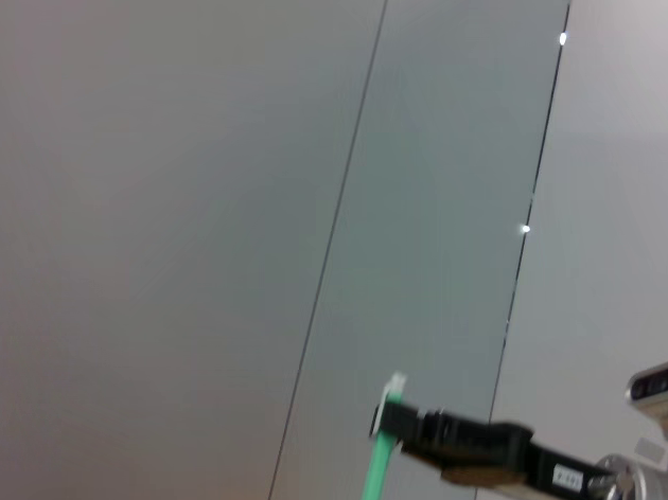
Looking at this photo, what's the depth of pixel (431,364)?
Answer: Roughly 29.8in
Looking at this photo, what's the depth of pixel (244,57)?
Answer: Roughly 19.9in
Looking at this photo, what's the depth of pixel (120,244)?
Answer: Roughly 17.3in
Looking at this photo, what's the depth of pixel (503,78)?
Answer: Roughly 32.9in
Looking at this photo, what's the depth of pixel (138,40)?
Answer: Roughly 17.1in
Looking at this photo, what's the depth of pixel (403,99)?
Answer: Roughly 26.5in
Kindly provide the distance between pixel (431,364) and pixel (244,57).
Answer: Roughly 16.6in
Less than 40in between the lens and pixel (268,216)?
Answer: Yes
